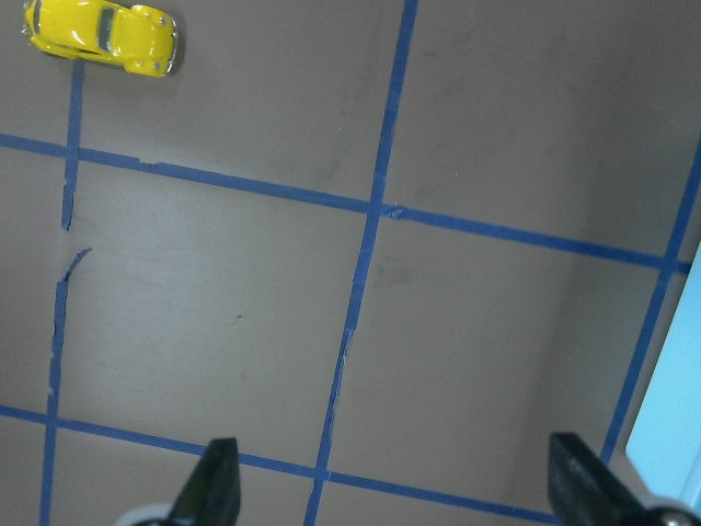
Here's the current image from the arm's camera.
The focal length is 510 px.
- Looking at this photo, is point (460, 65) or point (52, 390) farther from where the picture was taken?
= point (52, 390)
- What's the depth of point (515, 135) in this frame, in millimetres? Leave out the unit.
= 390
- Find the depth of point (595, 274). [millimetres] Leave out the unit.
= 409
